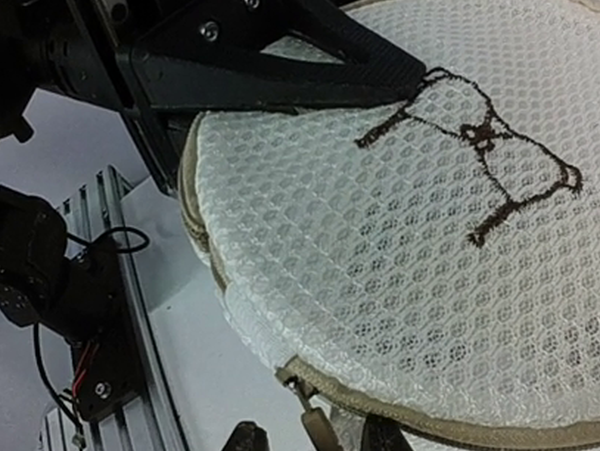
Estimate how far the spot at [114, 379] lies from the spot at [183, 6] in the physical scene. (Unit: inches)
12.9 in.
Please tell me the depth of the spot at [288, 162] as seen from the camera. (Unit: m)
0.125 m.
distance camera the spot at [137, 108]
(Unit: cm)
15.8 cm.
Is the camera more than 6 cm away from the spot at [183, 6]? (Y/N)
Y.
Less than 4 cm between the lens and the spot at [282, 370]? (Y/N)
N.
